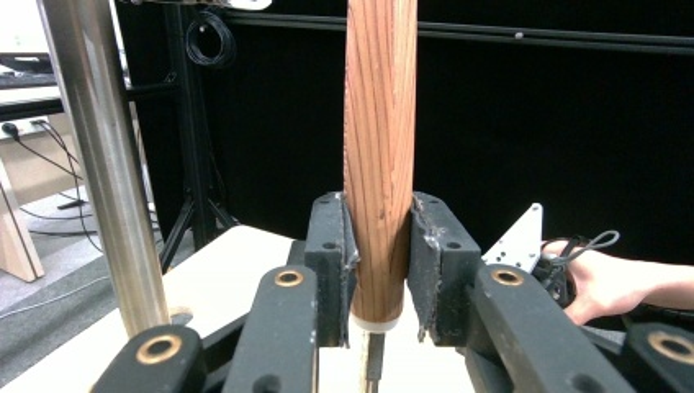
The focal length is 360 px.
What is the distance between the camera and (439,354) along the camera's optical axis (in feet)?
1.550

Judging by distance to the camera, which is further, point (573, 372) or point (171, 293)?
point (171, 293)

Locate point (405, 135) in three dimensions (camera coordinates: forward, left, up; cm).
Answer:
(9.3, -1.5, 1.6)

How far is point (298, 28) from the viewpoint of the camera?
118.1 cm

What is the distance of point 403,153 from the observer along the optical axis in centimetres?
9.4

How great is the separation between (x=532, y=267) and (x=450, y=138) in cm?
82.1

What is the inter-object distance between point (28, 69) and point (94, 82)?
198.9cm

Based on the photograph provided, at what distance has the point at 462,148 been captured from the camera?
3.634 ft

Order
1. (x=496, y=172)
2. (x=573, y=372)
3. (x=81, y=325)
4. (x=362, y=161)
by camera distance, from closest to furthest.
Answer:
(x=573, y=372), (x=362, y=161), (x=496, y=172), (x=81, y=325)

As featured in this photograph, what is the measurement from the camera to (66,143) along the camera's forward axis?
1430 millimetres

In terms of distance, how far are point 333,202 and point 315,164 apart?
4.130ft

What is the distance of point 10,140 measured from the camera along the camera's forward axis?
4.213 ft

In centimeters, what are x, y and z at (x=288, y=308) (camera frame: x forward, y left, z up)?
(6.2, 1.0, -1.9)

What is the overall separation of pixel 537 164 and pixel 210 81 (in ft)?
3.948

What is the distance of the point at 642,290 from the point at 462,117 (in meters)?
0.793

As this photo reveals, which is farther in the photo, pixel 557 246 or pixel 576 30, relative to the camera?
pixel 576 30

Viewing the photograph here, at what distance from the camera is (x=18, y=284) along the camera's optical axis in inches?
57.44

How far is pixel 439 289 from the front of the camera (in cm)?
7.8

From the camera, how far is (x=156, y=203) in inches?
58.31

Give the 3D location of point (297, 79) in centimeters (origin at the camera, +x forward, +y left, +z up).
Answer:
(125.2, 17.6, 41.4)

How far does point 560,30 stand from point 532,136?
0.280 metres

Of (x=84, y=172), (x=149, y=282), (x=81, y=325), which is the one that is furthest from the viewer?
(x=81, y=325)

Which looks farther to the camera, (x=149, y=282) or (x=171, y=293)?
(x=171, y=293)
